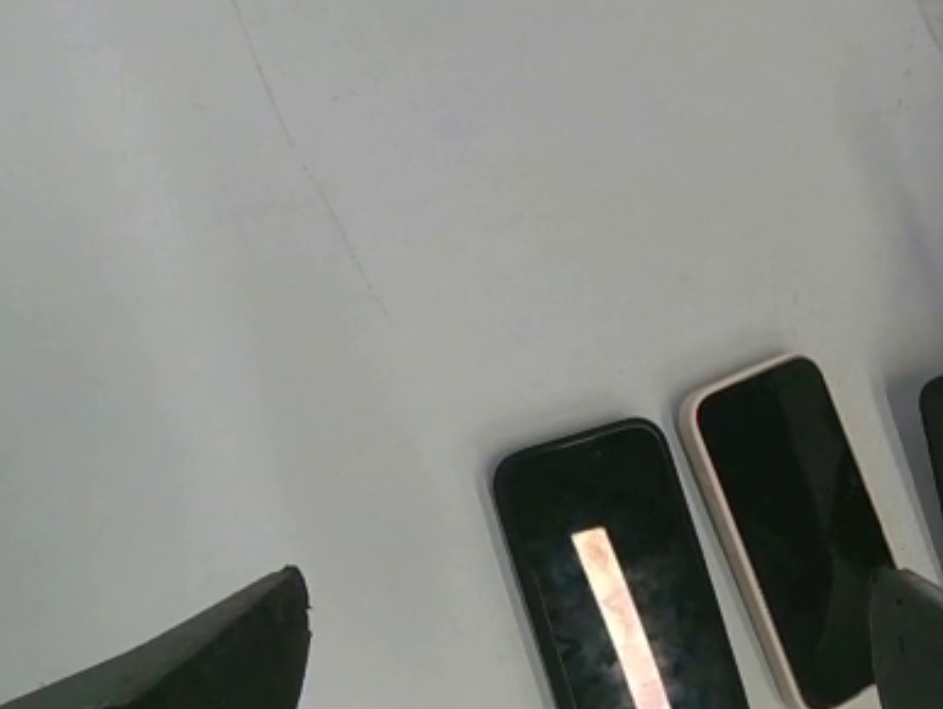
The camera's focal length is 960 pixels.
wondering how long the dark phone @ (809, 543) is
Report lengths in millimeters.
Somewhere around 146 millimeters.
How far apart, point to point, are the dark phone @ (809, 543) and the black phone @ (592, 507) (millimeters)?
roughly 102 millimeters
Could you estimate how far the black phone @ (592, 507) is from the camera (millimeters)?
Depth: 376 millimeters.
